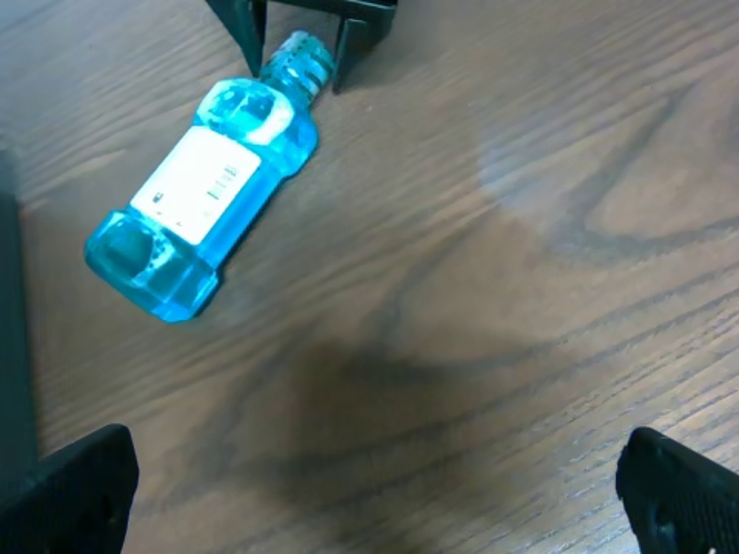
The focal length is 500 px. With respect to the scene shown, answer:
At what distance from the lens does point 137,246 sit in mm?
225

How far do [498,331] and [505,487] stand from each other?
2.52 inches

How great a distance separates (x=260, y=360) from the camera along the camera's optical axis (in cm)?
24.4

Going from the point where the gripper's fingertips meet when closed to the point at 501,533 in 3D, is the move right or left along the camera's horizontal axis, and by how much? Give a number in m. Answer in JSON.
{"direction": "right", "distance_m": 0.051}

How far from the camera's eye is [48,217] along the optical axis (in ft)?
1.045

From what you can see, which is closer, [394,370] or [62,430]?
[394,370]

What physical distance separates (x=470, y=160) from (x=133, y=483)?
0.216 meters

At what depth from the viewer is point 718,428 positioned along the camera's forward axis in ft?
0.613

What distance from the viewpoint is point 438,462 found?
207 mm

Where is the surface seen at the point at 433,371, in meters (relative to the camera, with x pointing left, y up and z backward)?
(-0.028, -0.042, -0.222)

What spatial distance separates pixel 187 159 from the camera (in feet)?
0.803

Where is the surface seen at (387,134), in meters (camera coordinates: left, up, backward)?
(-0.010, 0.080, -0.280)

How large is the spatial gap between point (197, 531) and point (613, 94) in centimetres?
29.0

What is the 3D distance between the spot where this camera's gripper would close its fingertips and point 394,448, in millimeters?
125

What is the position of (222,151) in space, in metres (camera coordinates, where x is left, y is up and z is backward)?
(0.072, 0.062, -0.245)

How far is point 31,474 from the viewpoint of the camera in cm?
7.3

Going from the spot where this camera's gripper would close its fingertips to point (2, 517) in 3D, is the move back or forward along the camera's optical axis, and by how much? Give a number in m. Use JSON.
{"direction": "back", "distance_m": 0.032}

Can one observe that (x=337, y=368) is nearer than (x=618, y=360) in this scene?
No

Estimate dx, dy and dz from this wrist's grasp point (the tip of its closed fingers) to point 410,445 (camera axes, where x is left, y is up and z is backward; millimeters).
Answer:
(-18, -38, -117)

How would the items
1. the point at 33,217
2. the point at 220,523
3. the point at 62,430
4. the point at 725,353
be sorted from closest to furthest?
the point at 725,353 < the point at 220,523 < the point at 62,430 < the point at 33,217

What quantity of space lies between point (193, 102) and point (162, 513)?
0.246 metres

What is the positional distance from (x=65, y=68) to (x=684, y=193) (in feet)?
1.392

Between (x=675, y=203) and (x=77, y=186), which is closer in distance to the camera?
(x=675, y=203)

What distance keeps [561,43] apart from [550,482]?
0.228 m

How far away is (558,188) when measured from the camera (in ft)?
0.792

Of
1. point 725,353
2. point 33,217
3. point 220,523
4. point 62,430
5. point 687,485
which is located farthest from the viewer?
point 33,217

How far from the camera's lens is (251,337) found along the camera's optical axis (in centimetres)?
25.0
